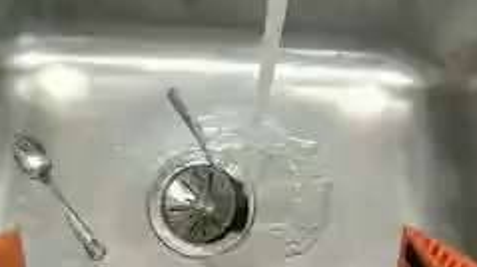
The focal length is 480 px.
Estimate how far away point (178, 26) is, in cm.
51.6
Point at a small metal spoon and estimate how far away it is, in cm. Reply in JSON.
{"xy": [32, 160], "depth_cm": 51.5}
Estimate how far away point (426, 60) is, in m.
0.498
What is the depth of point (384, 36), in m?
0.494
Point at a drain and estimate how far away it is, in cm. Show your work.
Pixel: (200, 210)
Opposite edges: (160, 170), (234, 245)
Apparent span = √((234 − 160)² + (245 − 170)²) = 105 px
Physical span ≈ 11.3 cm
Distance = focal length × physical span / apparent span = 480 × 11.3 / 105 = 51.7 cm
